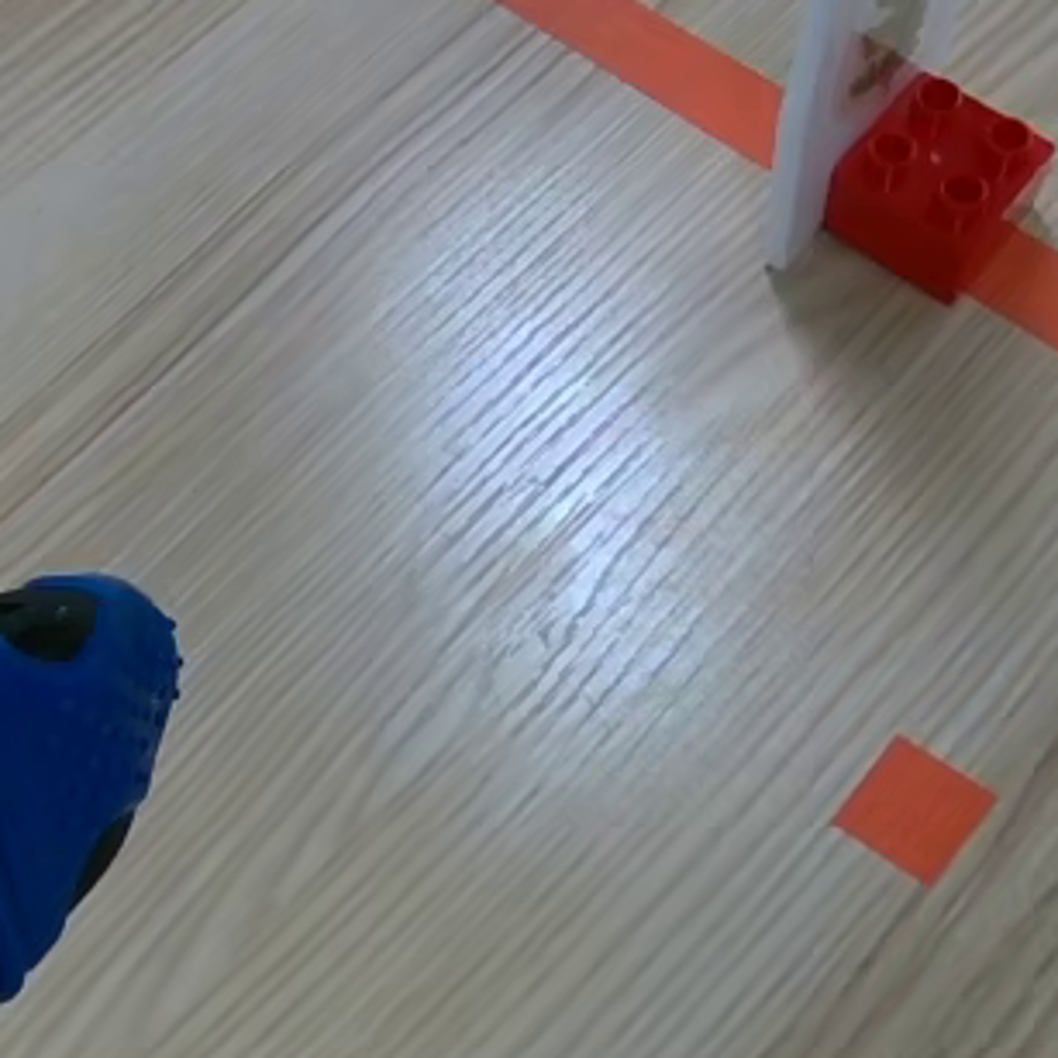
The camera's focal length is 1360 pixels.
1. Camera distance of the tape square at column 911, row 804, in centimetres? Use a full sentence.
Looking through the camera, the tape square at column 911, row 804 is about 22.7 cm away.
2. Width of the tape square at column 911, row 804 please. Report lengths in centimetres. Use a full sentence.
The true width of the tape square at column 911, row 804 is 2.0 cm.
